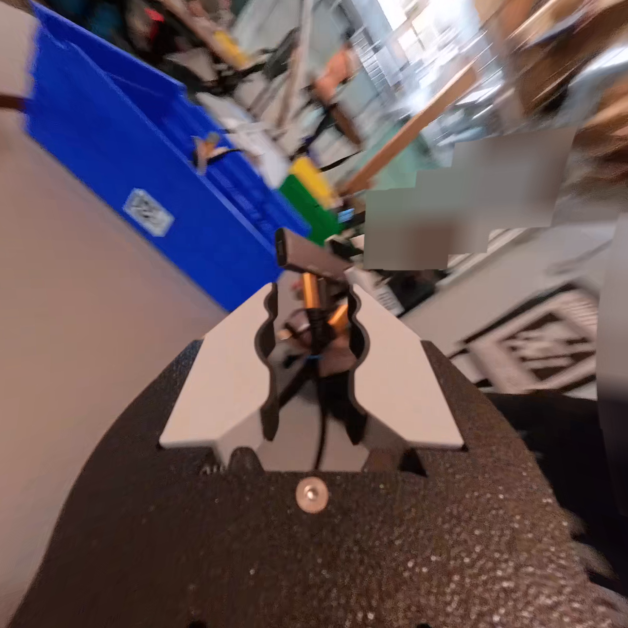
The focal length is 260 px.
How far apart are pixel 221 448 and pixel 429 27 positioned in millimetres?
5818

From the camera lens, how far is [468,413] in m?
0.070

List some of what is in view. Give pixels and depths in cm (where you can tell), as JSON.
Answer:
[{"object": "blue bin", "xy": [135, 163], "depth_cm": 25.0}, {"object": "green bin", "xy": [305, 200], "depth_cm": 72.4}, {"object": "thin black cable", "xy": [319, 408]}, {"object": "hub", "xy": [305, 258], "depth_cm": 15.0}, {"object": "orange plug", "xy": [309, 294], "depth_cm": 15.3}]

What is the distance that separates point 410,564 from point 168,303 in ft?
0.918

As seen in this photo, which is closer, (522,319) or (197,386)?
(197,386)

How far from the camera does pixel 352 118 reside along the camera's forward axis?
8.130 feet

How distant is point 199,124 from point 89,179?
20.9cm

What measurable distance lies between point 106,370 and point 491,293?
3.944 m

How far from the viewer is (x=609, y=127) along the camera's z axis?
8.707 ft

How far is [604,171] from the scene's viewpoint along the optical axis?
110.59 inches

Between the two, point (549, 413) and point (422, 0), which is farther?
point (422, 0)

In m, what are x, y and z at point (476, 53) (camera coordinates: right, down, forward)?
(1.883, -3.017, 3.055)

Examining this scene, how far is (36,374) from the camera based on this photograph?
0.156m

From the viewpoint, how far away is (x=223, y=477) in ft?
0.172

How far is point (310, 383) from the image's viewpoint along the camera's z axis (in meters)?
0.374

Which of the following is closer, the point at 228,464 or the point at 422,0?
the point at 228,464

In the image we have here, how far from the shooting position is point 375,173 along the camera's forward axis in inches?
146.52

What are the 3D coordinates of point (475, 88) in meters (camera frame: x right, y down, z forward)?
(2.051, -2.860, 3.342)
